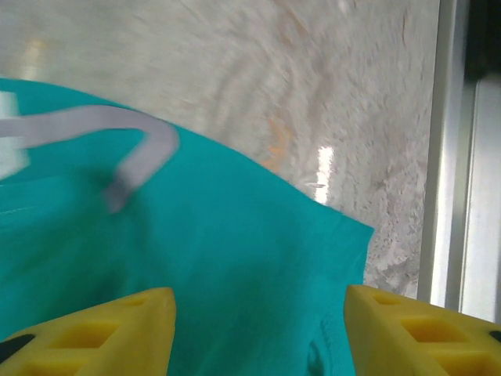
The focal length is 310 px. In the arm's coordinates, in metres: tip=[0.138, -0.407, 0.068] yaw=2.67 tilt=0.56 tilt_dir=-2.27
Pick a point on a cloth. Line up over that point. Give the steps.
Cloth: pixel (258, 262)
Spot straight below the gripper: (245, 278)
Gap right in the image ≈ 0.006 m
Gap up in the image ≈ 0.006 m
Image right, in the arm's axes = (cos(yaw), sin(yaw)) = (cos(2.67), sin(2.67)) = (-0.891, 0.454)
Image up, in the arm's axes = (-sin(yaw), cos(yaw)) = (-0.454, -0.891)
Move = gap right × image right + gap up × image up = 0.006 × (-0.891, 0.454) + 0.006 × (-0.454, -0.891) = (-0.008, -0.003) m
Target = tip + move = (0.138, -0.407) + (-0.008, -0.003) = (0.130, -0.410) m
Distance to move = √((-0.008)² + (-0.003)²) = 0.009 m
Lined up before the move (within 0.02 m)? 0.009 < 0.02, so yes
